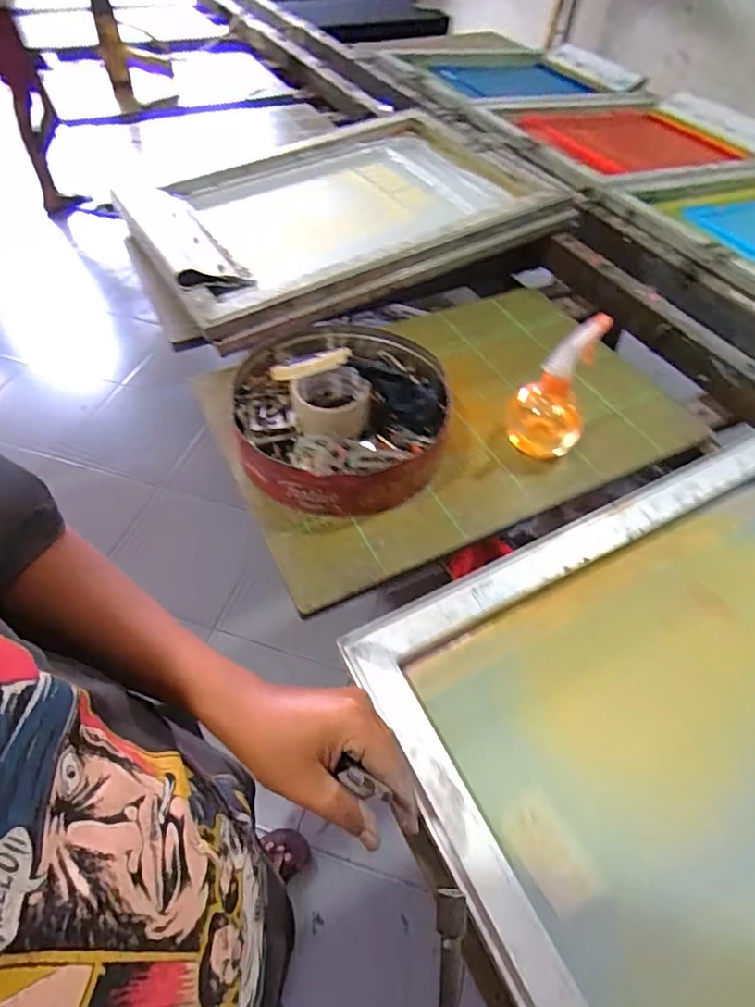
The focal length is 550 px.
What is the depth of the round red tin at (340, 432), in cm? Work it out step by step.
Edge pixels: (232, 417), (450, 417)
Real size ≈ 26.4 cm
Size in pixels = 450 − 232 = 218 px
Distance = focal length × real size / size in pixels = 550 × 26.4 / 218 = 66.6 cm
